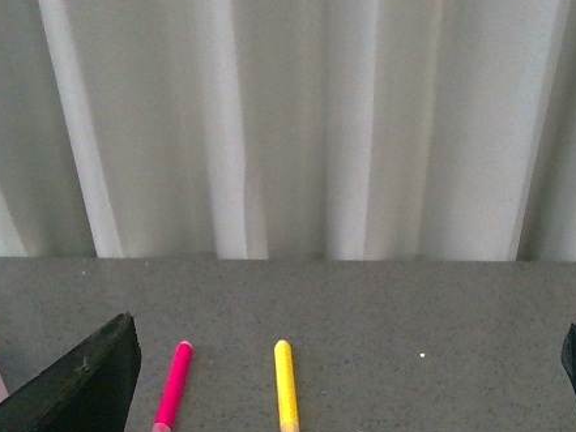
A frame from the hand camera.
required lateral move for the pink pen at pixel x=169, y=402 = Left.
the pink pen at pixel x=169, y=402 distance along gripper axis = 228mm.
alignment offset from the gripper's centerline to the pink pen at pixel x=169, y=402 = Left 122mm / down 292mm.
